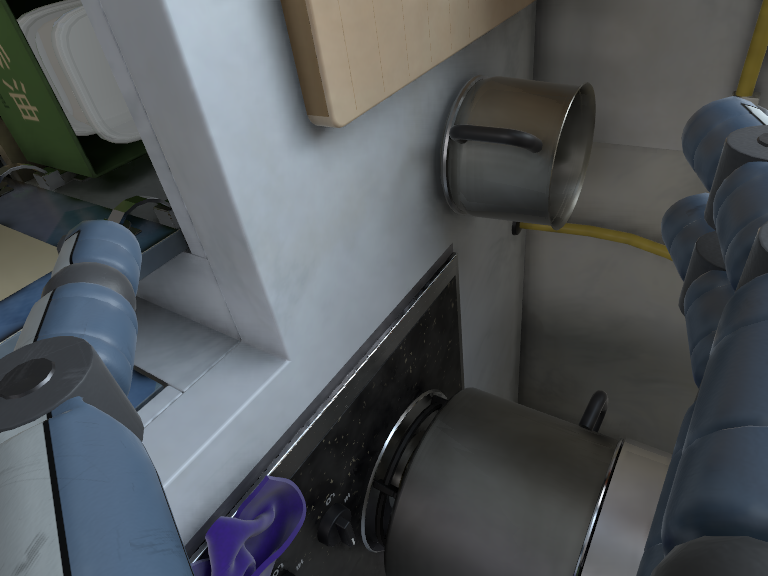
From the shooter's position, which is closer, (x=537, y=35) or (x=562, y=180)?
(x=562, y=180)

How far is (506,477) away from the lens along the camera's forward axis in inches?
20.31

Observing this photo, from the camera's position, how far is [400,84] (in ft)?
1.347

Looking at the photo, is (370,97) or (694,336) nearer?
(694,336)

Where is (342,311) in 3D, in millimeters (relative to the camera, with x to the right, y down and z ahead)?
(-38, 22, 468)

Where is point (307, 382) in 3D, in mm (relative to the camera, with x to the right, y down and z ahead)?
(-68, 84, 449)

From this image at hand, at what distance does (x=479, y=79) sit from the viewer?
549mm

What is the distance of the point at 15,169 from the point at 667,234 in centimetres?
60.5

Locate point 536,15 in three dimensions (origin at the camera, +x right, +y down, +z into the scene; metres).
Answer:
(0.204, -0.364, 0.678)

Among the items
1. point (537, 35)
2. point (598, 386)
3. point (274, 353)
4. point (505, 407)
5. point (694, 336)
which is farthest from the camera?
point (598, 386)

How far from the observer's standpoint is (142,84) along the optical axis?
1.012 ft

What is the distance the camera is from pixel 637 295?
0.842m

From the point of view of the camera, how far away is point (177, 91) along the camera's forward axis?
0.294 meters

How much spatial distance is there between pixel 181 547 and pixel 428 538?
0.516 m

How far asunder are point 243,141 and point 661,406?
3.045 feet

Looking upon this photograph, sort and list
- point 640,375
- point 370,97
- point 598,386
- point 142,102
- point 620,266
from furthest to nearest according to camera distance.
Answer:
point 598,386 > point 640,375 > point 620,266 > point 370,97 > point 142,102

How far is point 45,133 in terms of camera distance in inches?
19.97

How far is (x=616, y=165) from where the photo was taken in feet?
2.419

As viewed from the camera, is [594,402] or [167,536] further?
[594,402]

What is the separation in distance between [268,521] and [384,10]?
1.315 ft

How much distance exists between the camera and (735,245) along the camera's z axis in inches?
3.04

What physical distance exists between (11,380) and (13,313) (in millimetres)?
314

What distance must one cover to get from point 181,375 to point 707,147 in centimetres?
41.1
